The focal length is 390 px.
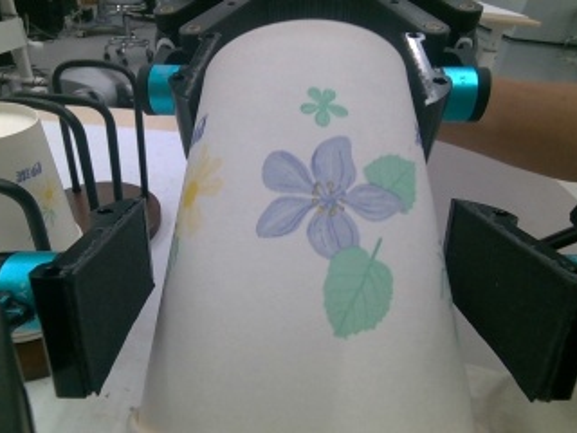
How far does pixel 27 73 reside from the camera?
87.60 inches

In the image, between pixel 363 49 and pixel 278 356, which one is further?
pixel 363 49

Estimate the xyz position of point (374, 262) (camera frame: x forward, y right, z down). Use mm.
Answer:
(72, 15, 8)

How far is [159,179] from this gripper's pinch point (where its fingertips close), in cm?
33.4

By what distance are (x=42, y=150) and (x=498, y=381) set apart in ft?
1.39

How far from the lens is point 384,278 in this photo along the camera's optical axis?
0.235ft

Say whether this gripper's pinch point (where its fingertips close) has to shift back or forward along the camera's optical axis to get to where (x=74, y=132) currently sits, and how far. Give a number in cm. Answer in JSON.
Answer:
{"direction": "forward", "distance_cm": 10.4}

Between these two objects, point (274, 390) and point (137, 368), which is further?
point (137, 368)

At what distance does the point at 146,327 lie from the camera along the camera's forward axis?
25.5 centimetres

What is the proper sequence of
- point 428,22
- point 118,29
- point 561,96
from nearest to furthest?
1. point 428,22
2. point 561,96
3. point 118,29

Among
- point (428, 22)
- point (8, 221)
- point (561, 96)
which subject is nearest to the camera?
point (428, 22)

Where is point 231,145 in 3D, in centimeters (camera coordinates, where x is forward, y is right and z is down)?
(8.4, -1.2, -1.5)

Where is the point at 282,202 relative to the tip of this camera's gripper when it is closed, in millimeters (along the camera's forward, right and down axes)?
(-37, -3, -9)

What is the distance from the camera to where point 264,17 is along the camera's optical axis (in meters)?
0.13

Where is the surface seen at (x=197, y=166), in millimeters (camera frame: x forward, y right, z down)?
(87, -21, -11)

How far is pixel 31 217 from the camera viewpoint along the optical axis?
0.17 meters

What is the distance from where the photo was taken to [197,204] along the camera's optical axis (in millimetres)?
81

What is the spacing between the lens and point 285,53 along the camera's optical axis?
0.306 ft

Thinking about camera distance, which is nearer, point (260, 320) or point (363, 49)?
point (260, 320)

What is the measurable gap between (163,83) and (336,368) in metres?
0.09

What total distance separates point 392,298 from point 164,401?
0.145 feet

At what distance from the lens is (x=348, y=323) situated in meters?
0.07

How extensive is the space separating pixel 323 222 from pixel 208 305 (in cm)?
2.6

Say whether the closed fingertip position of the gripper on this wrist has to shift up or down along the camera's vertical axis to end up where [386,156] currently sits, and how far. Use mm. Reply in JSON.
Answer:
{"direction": "up", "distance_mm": 19}

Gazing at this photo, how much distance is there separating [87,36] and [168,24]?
3.85m

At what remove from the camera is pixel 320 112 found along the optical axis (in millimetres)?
85

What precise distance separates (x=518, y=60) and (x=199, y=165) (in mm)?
4292
